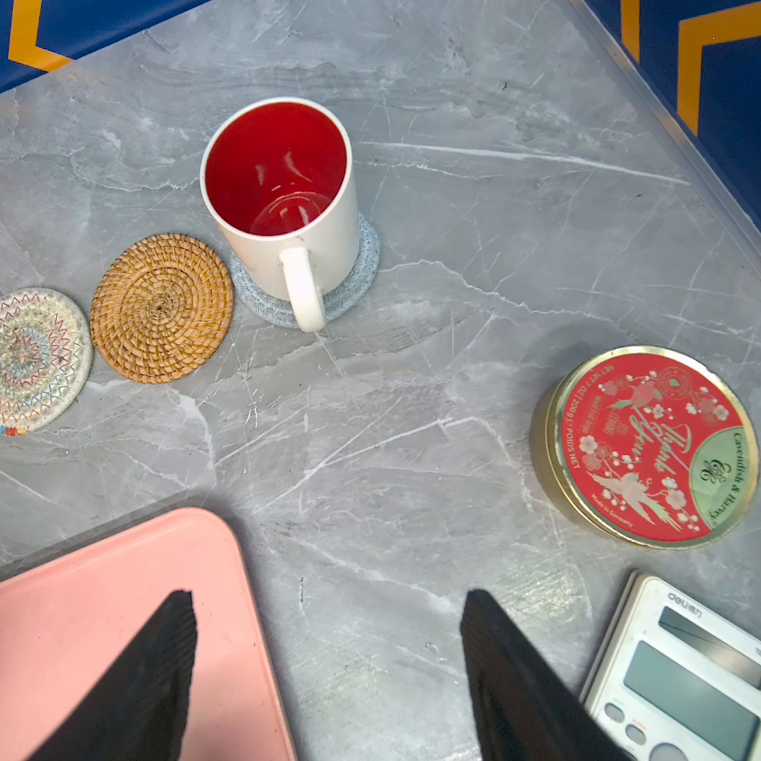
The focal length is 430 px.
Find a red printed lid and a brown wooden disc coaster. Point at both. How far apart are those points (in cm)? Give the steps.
Red printed lid: at (656, 437), depth ≈ 22.1 cm
Brown wooden disc coaster: at (162, 302), depth ≈ 31.1 cm
Offset across the image ≈ 30.3 cm
Depth offset = 31.1 − 22.1 = 9.0 cm
Distance = √(offset across the image² + depth offset²) = √(30.3² + 9.0²) = 31.6 cm
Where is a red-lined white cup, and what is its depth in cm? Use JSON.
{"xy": [276, 178], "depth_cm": 28.1}
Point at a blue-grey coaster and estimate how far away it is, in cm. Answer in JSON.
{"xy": [344, 297], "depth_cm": 29.4}
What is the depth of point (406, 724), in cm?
23.4
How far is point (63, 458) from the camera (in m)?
0.294
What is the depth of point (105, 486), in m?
0.286
